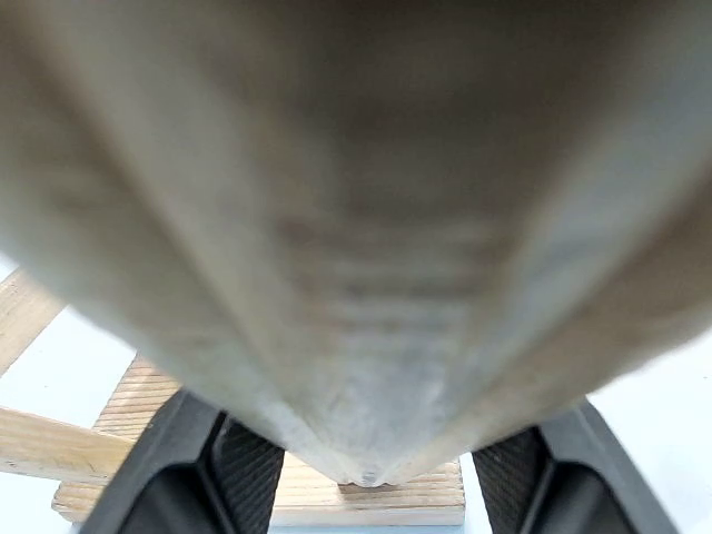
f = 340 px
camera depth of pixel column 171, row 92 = 0.03 m
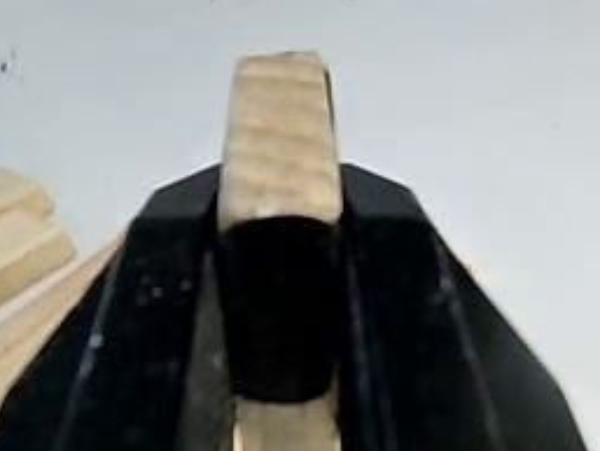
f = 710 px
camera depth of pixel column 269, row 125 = 0.09 m
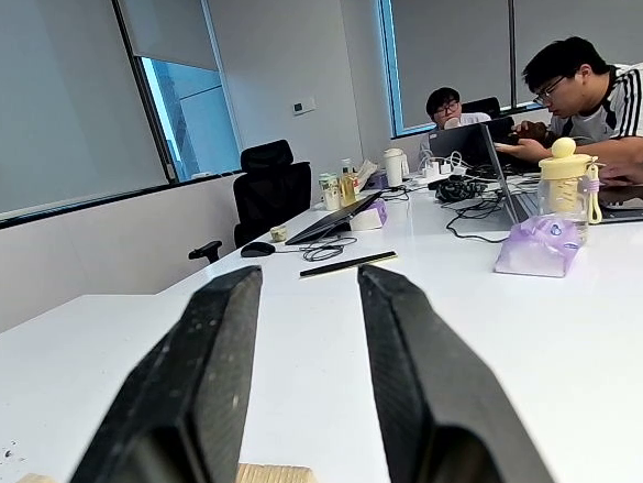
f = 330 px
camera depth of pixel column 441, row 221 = 0.92 m
